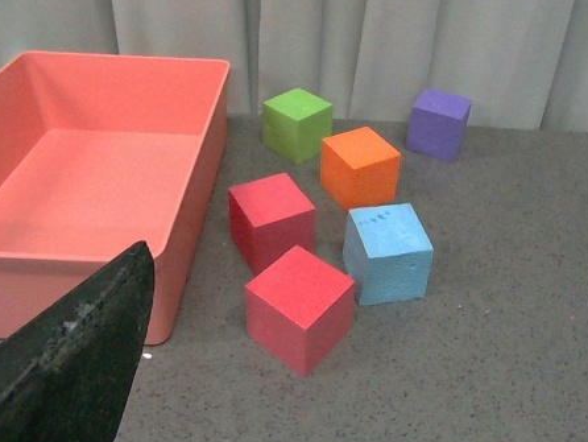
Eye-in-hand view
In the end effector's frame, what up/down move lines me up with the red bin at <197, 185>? Go 18.0 cm down.
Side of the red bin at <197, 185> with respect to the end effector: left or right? Pretty sure it's left.
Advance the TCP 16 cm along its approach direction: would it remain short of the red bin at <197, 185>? yes
